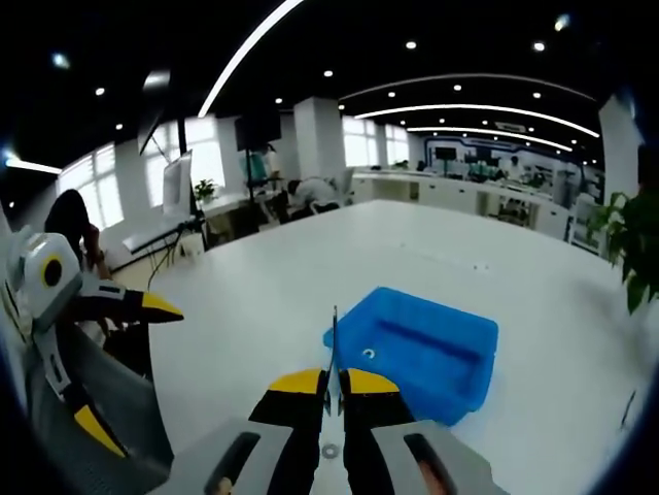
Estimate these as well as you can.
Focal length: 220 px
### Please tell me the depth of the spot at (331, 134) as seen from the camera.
I'd say 3.696 metres.

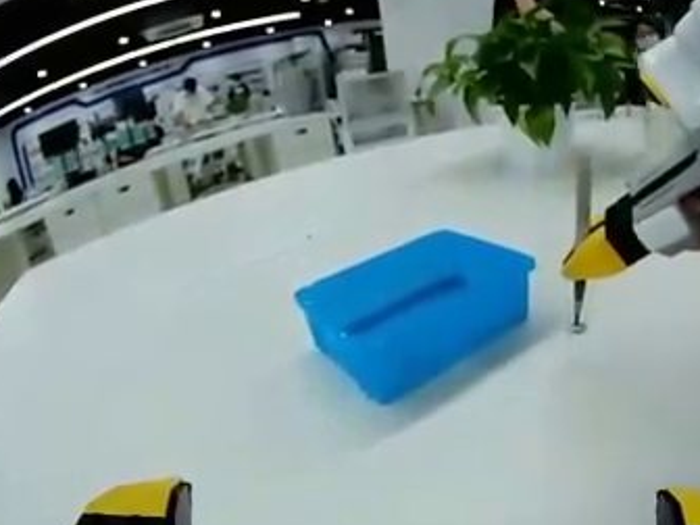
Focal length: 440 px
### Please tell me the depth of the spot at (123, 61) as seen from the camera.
I'd say 4.871 metres.

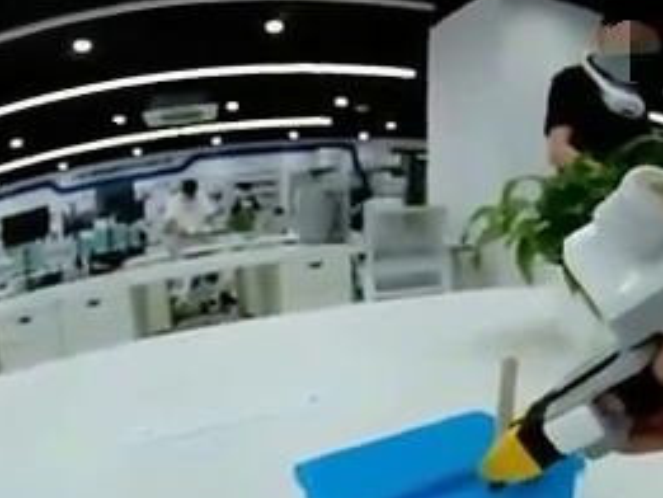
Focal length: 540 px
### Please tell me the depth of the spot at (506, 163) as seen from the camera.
I'd say 3.124 metres.

